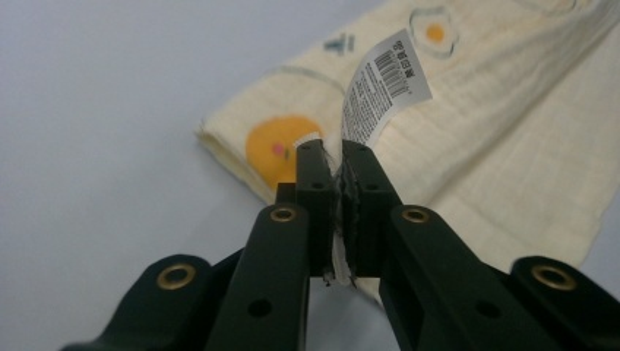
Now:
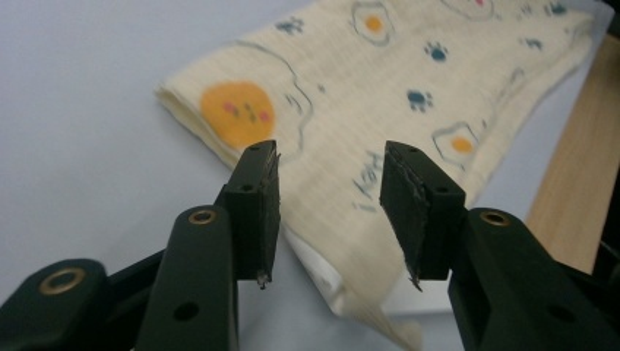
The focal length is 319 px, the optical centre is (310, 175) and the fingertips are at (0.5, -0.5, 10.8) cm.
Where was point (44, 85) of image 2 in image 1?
[79, 129]
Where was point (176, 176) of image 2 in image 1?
[220, 226]
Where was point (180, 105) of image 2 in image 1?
[223, 149]
